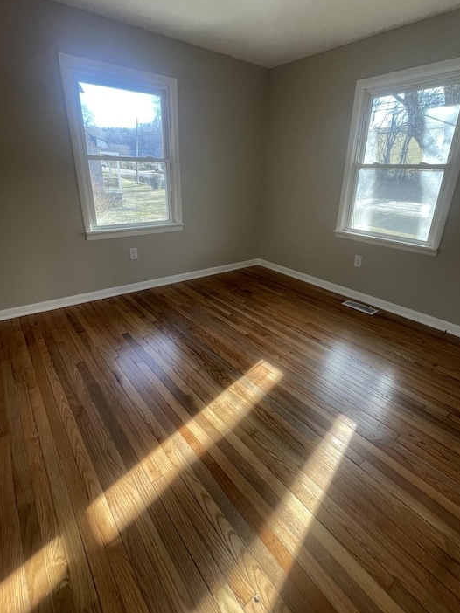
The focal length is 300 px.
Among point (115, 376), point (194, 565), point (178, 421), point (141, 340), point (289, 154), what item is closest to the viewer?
point (194, 565)

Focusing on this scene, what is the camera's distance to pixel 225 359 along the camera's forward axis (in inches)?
89.9

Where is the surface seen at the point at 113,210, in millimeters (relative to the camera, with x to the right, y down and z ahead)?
(-1199, -1005, 3081)

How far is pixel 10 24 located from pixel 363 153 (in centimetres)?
313

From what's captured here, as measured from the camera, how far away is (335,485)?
140 cm

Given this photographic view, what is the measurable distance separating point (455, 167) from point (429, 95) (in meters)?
0.66

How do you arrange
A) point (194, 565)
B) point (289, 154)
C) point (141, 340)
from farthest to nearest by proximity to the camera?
point (289, 154) > point (141, 340) > point (194, 565)

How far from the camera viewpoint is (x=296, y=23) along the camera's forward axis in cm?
243

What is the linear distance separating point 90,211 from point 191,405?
7.16 feet

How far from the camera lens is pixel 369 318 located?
116 inches

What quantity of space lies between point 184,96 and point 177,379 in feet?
9.49

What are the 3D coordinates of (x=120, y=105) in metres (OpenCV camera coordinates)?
(-1.05, -1.94, 2.81)

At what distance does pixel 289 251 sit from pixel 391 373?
2.22m

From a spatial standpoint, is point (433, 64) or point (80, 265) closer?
point (433, 64)

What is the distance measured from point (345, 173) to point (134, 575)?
3.44m

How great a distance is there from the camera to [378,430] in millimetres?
1686

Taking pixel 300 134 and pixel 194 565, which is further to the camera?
pixel 300 134

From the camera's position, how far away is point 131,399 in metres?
1.89

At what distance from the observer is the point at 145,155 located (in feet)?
10.2

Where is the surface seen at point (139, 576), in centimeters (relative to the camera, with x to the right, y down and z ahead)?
(-31, 92, 109)

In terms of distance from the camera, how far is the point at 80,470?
1458 mm

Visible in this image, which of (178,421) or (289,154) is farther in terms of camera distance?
(289,154)

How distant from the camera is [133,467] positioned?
147 centimetres
